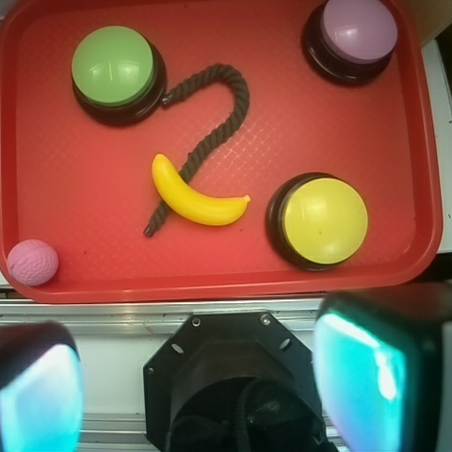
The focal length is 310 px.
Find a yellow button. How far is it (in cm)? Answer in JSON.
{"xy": [321, 219], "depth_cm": 24.9}
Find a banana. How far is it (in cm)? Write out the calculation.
Pixel: (198, 199)
Endpoints: (153, 176), (239, 218)
Size in pixels = sqrt((239 - 153)^2 + (218 - 176)^2) = 96 px
Real size ≈ 8.0 cm
Depth = focal length * real size / size in pixels = 310 * 8.0 / 96 = 25.8 cm
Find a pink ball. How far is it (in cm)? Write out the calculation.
Pixel: (32, 263)
Endpoints: (7, 263), (57, 263)
Size in pixels = 57 - 7 = 50 px
Real size ≈ 3.9 cm
Depth = focal length * real size / size in pixels = 310 * 3.9 / 50 = 24.2 cm
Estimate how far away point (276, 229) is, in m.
0.265
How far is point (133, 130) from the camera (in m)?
0.284
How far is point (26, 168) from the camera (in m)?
0.281
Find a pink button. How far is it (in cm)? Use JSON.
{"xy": [356, 33], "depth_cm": 25.8}
